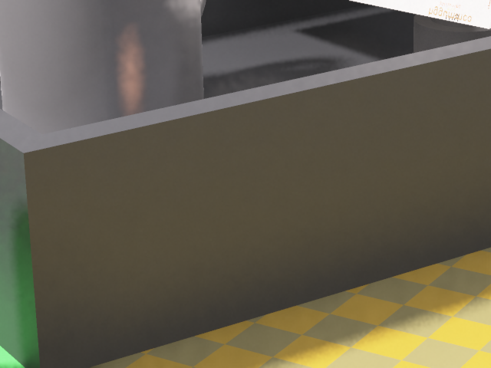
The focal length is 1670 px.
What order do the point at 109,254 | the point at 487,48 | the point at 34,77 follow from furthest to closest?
1. the point at 34,77
2. the point at 487,48
3. the point at 109,254

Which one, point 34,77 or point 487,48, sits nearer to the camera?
point 487,48

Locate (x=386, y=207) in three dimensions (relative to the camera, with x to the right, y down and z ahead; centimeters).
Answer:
(4.8, 0.8, 57.0)

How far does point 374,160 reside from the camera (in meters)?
0.561

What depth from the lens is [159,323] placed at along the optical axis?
532mm

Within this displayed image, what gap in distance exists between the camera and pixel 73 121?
692 millimetres

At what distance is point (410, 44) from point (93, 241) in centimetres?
36.0

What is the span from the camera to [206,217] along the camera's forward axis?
53.0cm

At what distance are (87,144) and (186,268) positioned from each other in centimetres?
5.8

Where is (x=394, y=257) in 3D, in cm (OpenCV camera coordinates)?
(5.2, 2.5, 57.9)

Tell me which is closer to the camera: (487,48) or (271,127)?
(271,127)

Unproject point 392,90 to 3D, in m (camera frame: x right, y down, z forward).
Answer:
(0.049, -0.031, 0.556)

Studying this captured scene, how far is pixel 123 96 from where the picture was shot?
68.9cm

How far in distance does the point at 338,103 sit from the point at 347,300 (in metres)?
0.068

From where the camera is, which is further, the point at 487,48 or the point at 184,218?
the point at 487,48

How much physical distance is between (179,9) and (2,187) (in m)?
0.206

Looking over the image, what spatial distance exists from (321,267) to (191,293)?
0.051m

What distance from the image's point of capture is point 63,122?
69.4 centimetres

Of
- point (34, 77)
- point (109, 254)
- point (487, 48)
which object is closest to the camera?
point (109, 254)

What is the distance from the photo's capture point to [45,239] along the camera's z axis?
50.0 cm

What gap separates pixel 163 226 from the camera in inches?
20.56

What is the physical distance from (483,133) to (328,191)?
0.066m

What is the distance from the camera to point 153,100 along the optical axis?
69.6 centimetres
